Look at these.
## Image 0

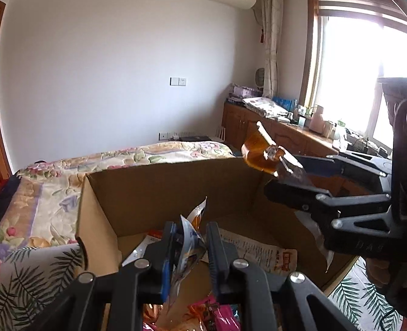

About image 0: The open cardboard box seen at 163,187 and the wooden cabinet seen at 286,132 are 1418 millimeters apart.
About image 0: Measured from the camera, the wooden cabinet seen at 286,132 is 1430 millimeters away.
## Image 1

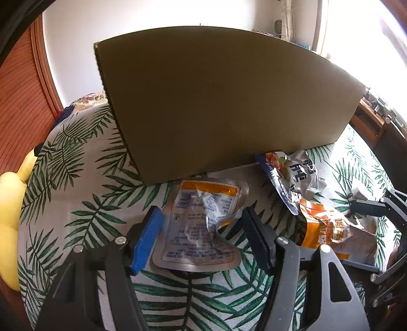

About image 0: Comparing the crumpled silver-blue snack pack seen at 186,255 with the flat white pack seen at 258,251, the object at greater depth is the flat white pack.
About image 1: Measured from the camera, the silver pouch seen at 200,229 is 111 millimeters away.
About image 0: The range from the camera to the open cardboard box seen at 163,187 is 263 millimeters.
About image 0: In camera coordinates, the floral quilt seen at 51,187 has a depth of 682 millimeters.
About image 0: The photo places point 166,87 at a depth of 1777 millimeters.
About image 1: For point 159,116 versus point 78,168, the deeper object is point 78,168.
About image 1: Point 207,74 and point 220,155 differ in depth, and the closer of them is point 207,74.
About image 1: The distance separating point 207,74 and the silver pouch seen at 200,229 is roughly 102 millimeters.
